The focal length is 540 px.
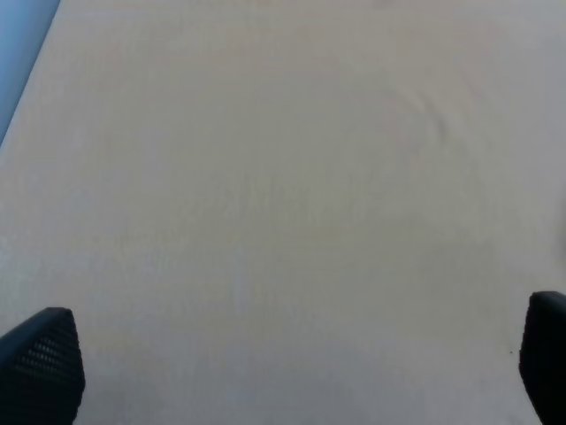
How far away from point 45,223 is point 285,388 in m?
0.225

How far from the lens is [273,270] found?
39.5 centimetres

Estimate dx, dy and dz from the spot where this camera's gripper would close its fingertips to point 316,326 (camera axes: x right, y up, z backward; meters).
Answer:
(0.017, -0.050, -0.252)

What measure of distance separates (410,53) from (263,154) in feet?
0.592

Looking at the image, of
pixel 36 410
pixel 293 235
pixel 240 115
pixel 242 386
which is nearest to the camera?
pixel 36 410

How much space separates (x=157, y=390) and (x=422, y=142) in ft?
0.928

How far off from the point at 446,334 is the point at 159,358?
0.193m

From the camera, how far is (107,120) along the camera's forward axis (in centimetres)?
47.7

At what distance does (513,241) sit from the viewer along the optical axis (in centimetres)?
40.3

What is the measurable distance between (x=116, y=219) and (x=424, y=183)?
24.5cm

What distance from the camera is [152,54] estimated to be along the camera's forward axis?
52.1 centimetres

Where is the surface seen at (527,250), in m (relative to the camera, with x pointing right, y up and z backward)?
(0.177, -0.027, -0.399)

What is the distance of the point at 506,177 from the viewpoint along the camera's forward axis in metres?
0.434

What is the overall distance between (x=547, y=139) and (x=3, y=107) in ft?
1.539

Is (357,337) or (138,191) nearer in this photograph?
(357,337)

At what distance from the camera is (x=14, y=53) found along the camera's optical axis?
498mm

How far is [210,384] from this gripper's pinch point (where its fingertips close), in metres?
0.252

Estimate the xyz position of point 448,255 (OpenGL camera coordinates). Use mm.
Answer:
(120, -31, -398)

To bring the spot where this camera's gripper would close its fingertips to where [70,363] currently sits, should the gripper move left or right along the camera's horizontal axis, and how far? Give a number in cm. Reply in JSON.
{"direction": "left", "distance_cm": 4.9}

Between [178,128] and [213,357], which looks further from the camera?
[178,128]

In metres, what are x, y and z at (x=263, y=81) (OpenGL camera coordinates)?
(-0.020, 0.123, -0.499)

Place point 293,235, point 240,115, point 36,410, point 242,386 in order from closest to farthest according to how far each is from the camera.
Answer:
point 36,410 → point 242,386 → point 293,235 → point 240,115

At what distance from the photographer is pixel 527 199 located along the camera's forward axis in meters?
0.422

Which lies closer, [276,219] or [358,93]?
[276,219]

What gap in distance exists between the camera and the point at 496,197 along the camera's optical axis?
42.4cm

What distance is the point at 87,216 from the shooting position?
42.4cm

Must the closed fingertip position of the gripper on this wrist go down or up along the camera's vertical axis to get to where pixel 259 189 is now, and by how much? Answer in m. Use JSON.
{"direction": "up", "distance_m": 0.047}
